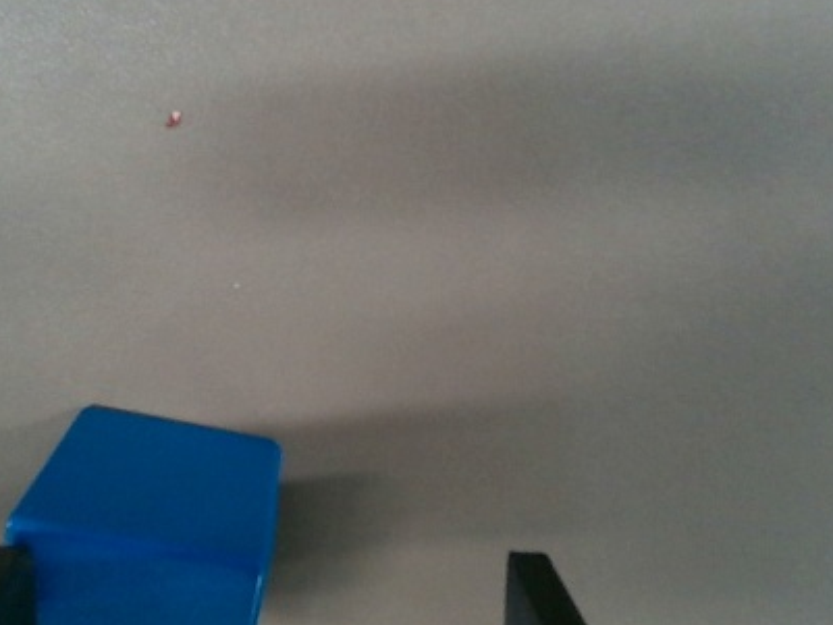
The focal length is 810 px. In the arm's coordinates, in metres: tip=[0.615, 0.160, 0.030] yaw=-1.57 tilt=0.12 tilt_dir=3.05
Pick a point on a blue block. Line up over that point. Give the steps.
Blue block: at (152, 580)
Where the gripper would land: (278, 571)
Gap right in the image ≈ -0.023 m
Gap up in the image ≈ 0.006 m
Image right, in the arm's axes = (cos(yaw), sin(yaw)) = (cos(-1.57), sin(-1.57)) = (0.001, -1.000)
Image up, in the arm's axes = (-sin(yaw), cos(yaw)) = (1.000, 0.001)
Move = gap right × image right + gap up × image up = -0.023 × (0.001, -1.000) + 0.006 × (1.000, 0.001) = (0.006, 0.023) m
Goal = tip + move = (0.615, 0.160) + (0.006, 0.023) = (0.621, 0.183) m
Length of the move = √(0.006² + 0.023²) = 0.024 m
Already lined up (within 0.02 m)? 0.024 ≥ 0.02, so no
